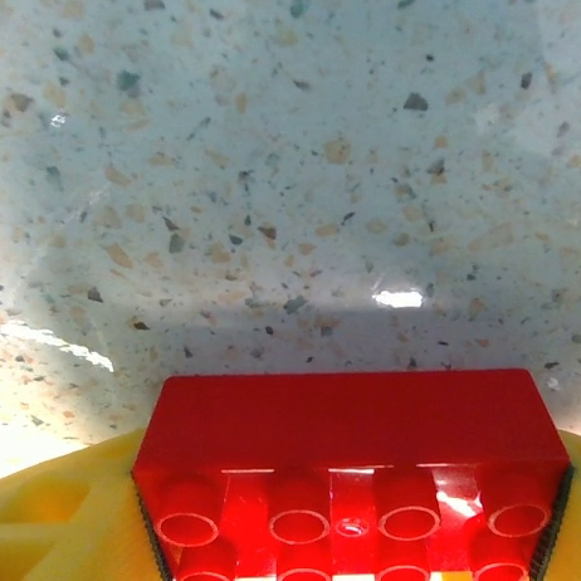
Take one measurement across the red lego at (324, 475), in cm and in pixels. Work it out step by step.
Actual span ≈ 6.2 cm
Opposite edges: (133, 475), (562, 475)
Span in the image = 562 - 133 = 429 px
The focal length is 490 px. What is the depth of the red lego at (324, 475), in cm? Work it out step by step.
Depth = focal length * actual span / span in the image = 490 * 6.2 / 429 = 7.1 cm
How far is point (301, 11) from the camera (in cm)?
5.6
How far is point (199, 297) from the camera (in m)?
0.076
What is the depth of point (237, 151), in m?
0.064
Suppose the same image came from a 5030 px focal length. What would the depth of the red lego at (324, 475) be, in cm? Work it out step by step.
Depth = focal length * actual span / span in the image = 5030 * 6.2 / 429 = 72.7 cm
